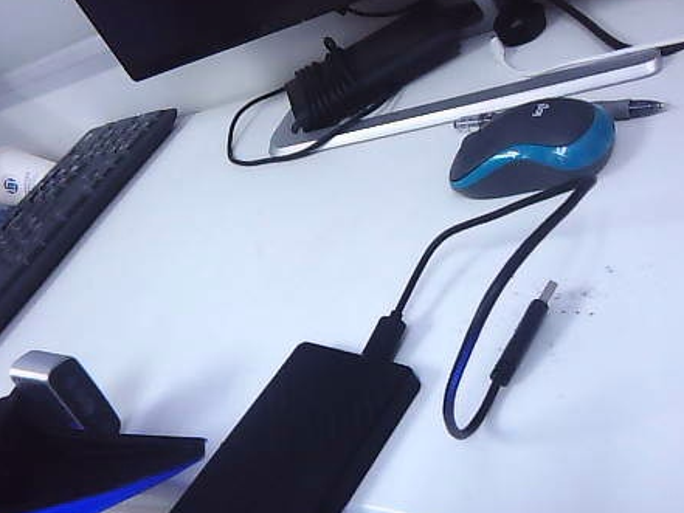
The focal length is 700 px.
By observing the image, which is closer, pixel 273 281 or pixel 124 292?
pixel 273 281

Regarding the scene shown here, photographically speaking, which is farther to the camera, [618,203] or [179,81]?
[179,81]

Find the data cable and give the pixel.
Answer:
(495, 295)

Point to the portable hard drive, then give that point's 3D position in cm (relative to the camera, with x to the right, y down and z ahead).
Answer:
(293, 473), at (-2.2, 9.7, 31.3)

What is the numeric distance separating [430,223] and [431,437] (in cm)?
15.8

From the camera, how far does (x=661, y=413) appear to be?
0.866 feet

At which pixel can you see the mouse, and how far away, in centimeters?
[532,148], 38.2 centimeters

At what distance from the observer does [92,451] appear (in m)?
0.30

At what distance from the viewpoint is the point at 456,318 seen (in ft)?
1.17

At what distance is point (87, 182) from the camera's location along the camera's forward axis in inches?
27.96

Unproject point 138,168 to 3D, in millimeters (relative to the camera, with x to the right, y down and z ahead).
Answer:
(-203, -88, 728)

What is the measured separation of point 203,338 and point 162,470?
15.4cm

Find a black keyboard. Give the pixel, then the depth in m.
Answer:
(5,273), 0.627 m

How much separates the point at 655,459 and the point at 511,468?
2.15 inches

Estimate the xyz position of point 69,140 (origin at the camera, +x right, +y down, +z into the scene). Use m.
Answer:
(-0.333, -0.141, 0.895)

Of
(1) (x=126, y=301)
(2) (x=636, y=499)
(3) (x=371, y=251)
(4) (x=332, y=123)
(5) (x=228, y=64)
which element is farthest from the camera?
(5) (x=228, y=64)

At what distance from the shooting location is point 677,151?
0.37 metres

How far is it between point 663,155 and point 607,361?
0.14 metres

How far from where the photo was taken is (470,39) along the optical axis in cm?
59.7

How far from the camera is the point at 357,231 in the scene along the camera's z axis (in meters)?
0.46

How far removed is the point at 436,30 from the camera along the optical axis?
0.58 metres
